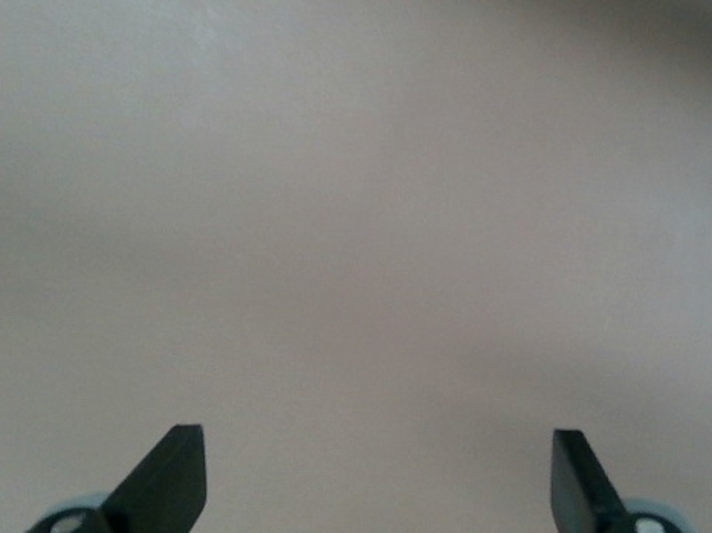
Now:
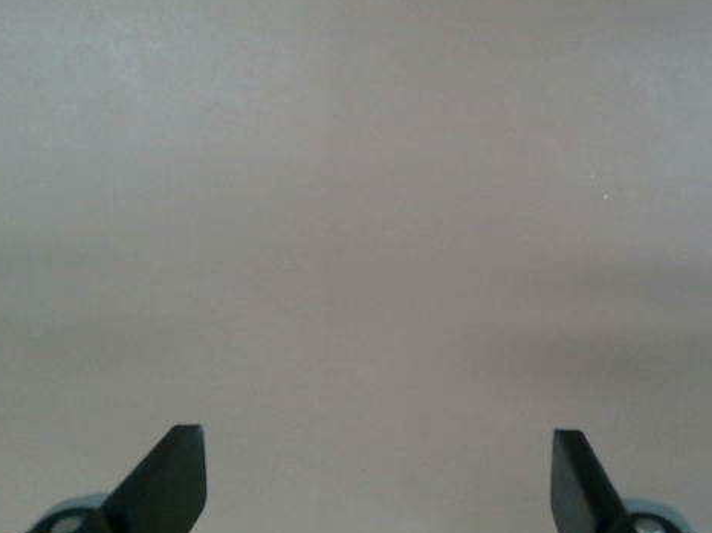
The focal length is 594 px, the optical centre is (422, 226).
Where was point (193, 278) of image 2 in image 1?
[195, 271]
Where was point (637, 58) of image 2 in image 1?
[676, 204]
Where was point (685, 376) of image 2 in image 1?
hidden
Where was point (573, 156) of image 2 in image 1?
[590, 274]
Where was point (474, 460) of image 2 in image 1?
[404, 532]
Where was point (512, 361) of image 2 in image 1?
[472, 447]
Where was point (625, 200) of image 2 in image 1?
[625, 330]
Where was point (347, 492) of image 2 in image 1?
[271, 526]
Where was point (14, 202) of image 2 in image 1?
[49, 142]
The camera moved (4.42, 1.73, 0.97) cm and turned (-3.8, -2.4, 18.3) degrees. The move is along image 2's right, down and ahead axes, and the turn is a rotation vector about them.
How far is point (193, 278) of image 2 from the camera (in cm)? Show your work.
Match in image 1: (195, 271)
Lens distortion: small
Without the rotation = (195, 271) rotated by (3.8, 2.4, -18.3) degrees = (243, 295)
Parallax in x = 243 - 193 = 50 px
Pixels from centre = 243 - 422 = -179 px
Depth = (focal length · move right - pixels from centre · move ahead) / parallax = (594 · 4.42 - (-179) · 0.97) / 50 = (2625.48 - (-173.63)) / 50 = 2799.11 / 50 = 56.0 cm
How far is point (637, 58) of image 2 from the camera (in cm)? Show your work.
Match in image 1: (676, 204)
Lens distortion: small
Without the rotation = (676, 204) rotated by (3.8, 2.4, -18.3) degrees = (681, 79)
Parallax in x = 681 - 637 = 44 px
Pixels from centre = 681 - 422 = 259 px
Depth = (focal length · move right - pixels from centre · move ahead) / parallax = (594 · 4.42 - 259 · 0.97) / 44 = (2625.48 - 251.23) / 44 = 2374.25 / 44 = 54.0 cm
